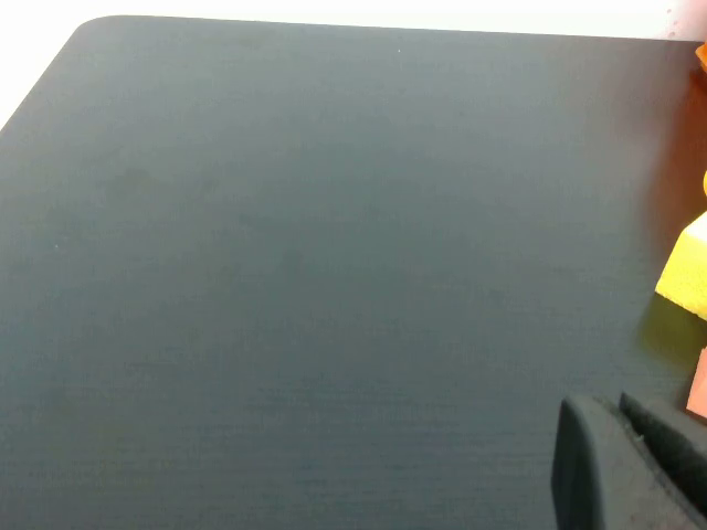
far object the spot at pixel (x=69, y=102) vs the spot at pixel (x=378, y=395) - The spot at pixel (x=69, y=102)
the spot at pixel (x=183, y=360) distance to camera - 25.1 cm
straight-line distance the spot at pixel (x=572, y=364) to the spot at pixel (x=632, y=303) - 5.0 cm
